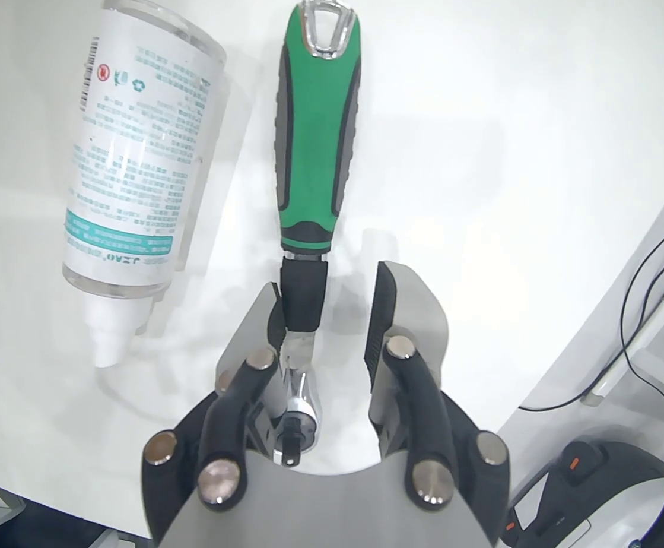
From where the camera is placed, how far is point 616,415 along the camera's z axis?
0.88 m

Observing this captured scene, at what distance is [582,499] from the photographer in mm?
802

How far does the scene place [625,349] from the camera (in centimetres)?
78.5

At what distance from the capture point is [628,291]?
73.6 cm

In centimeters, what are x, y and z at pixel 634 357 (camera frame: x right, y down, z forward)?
(92.4, 26.0, 78.8)

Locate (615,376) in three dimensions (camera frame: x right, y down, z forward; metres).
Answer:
(0.877, 0.323, 0.811)

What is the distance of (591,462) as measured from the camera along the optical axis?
85.1 centimetres

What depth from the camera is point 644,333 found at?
2.479 feet

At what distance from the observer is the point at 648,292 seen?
0.74m

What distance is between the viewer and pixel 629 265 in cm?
72.3

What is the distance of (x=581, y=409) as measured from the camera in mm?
882
